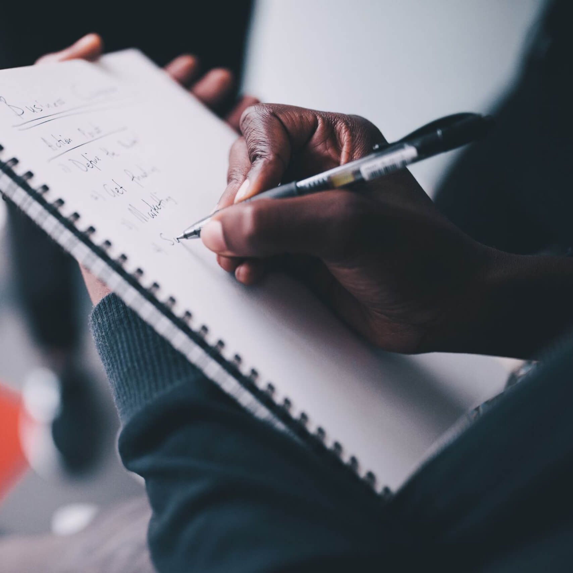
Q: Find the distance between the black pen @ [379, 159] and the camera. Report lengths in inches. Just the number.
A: 6.5
